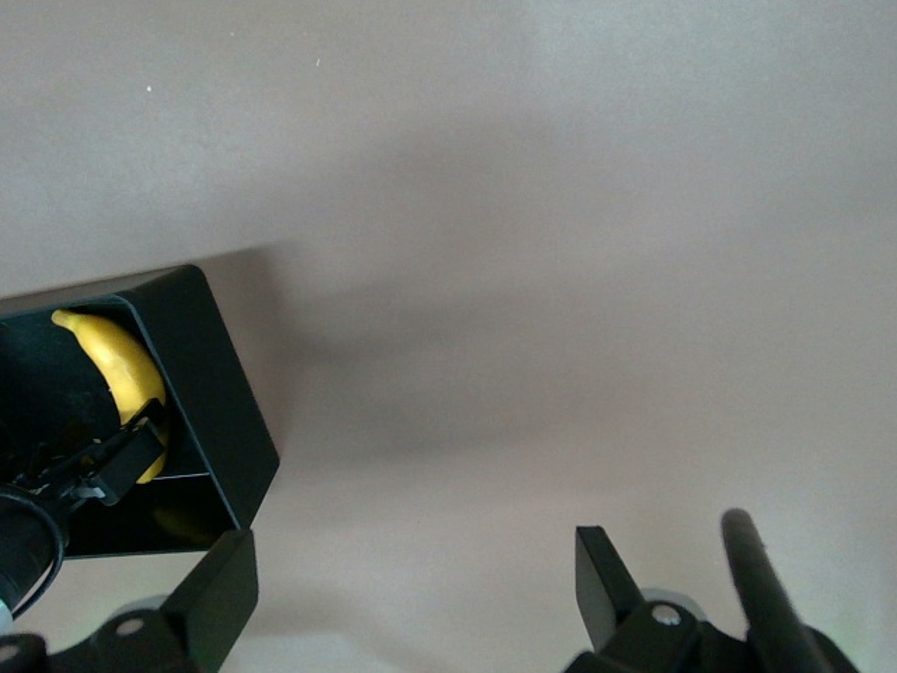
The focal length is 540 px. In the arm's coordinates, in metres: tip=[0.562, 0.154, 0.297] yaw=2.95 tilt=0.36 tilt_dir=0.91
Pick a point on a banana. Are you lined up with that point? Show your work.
Banana: at (119, 356)
Going straight down, the gripper lands at: (496, 257)
Offset right in the image ≈ -0.312 m
Offset up in the image ≈ -0.080 m
Image right, in the arm's axes = (cos(yaw), sin(yaw)) = (cos(2.95), sin(2.95)) = (-0.982, 0.190)
Image up, in the arm's axes = (-sin(yaw), cos(yaw)) = (-0.190, -0.982)
Move = offset right × image right + offset up × image up = -0.312 × (-0.982, 0.190) + (-0.080) × (-0.190, -0.982) = (0.322, 0.019) m
New position = tip + move = (0.562, 0.154) + (0.322, 0.019) = (0.884, 0.173) m
Distance to move = √(0.322² + 0.019²) = 0.323 m
Lined up (within 0.02 m)? 0.323 ≥ 0.02, so no
